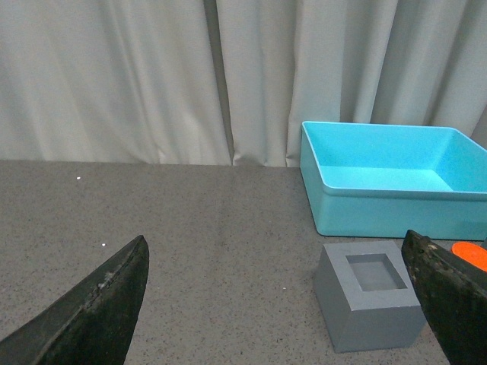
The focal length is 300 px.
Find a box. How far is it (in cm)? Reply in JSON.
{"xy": [370, 308], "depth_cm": 29.1}
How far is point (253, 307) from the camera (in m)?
0.38
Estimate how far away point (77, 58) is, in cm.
53.9
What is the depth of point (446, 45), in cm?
56.7
